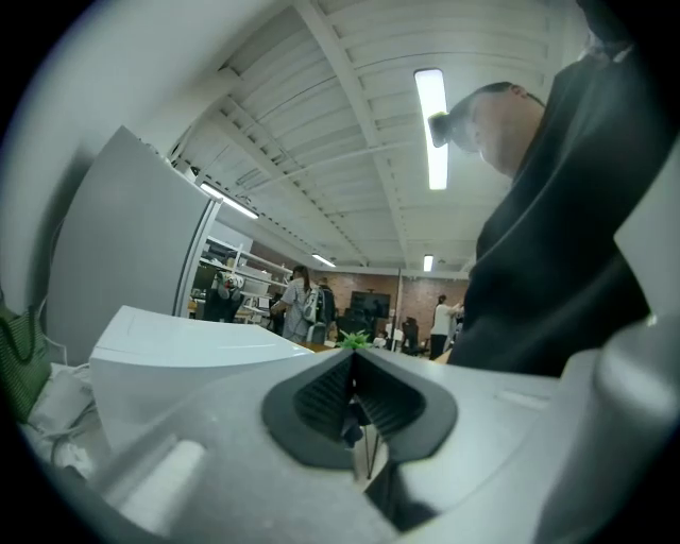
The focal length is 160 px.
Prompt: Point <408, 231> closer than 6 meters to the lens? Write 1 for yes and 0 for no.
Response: 1

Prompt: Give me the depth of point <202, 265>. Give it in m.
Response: Its depth is about 2.26 meters.

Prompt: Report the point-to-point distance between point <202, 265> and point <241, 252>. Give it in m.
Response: Roughly 0.80 meters in a straight line.

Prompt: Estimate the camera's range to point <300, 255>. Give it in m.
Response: Somewhere near 4.48 meters.

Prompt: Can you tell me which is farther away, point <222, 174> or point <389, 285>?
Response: It's point <389, 285>.

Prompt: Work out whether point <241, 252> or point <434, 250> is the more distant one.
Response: It's point <434, 250>.

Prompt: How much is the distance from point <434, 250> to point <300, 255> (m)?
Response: They're about 3.57 meters apart.

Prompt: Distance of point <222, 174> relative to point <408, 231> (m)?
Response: I'd say 3.71 meters.

